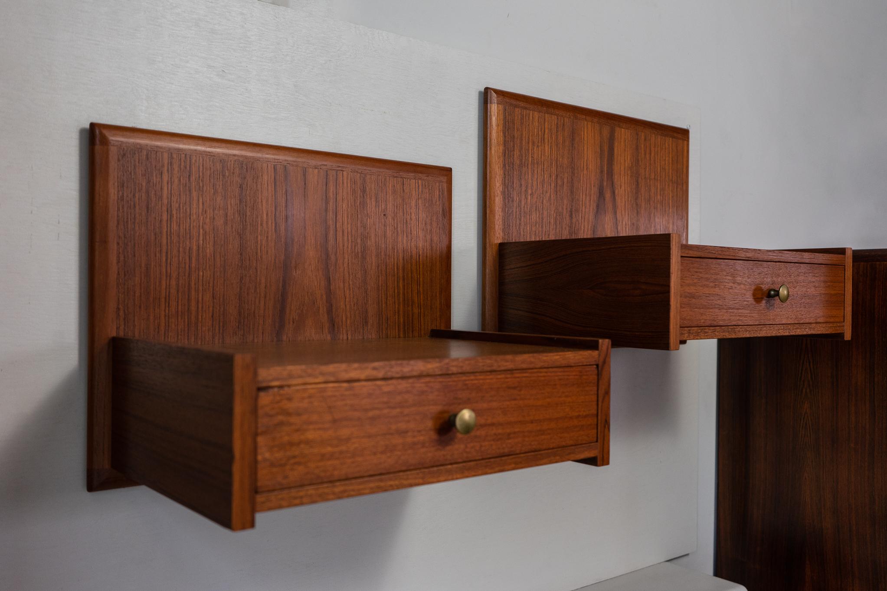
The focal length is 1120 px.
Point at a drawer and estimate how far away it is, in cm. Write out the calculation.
Position in the image: (669, 290)
Opposite edges: (499, 287), (851, 295)
Apparent span = sqrt((851 - 499)^2 + (295 - 287)^2) = 352 px
Physical span: about 41.3 cm
Depth = focal length * physical span / apparent span = 1120 * 41.3 / 352 = 131.4 cm
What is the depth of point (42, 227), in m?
1.125
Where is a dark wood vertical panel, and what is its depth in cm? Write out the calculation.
Position in the image: (254, 249)
Opposite edges: (90, 268), (449, 228)
Apparent span = sqrt((449 - 90)^2 + (268 - 228)^2) = 361 px
Physical span: about 39.7 cm
Depth = focal length * physical span / apparent span = 1120 * 39.7 / 361 = 123.2 cm
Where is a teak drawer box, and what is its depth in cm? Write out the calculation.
Position in the image: (349, 416)
Opposite edges: (115, 430), (605, 398)
Apparent span = sqrt((605 - 115)^2 + (430 - 398)^2) = 491 px
Physical span: about 44.4 cm
Depth = focal length * physical span / apparent span = 1120 * 44.4 / 491 = 101.3 cm
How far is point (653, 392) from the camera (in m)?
1.663
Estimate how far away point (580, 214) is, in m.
1.538
